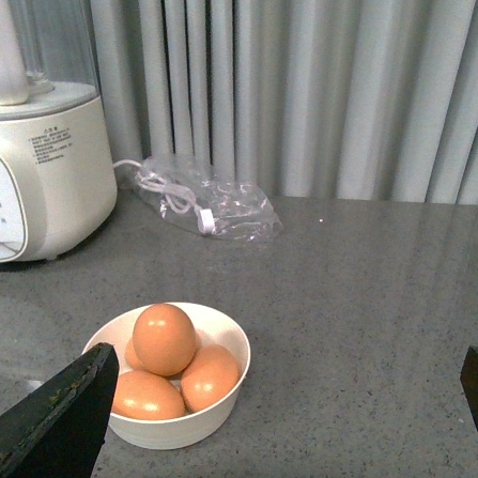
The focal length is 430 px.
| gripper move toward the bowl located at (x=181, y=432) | left by 0.05 metres, down by 0.16 metres, forward by 0.10 metres |
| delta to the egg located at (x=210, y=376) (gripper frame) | left by 0.03 metres, down by 0.14 metres, forward by 0.13 metres |
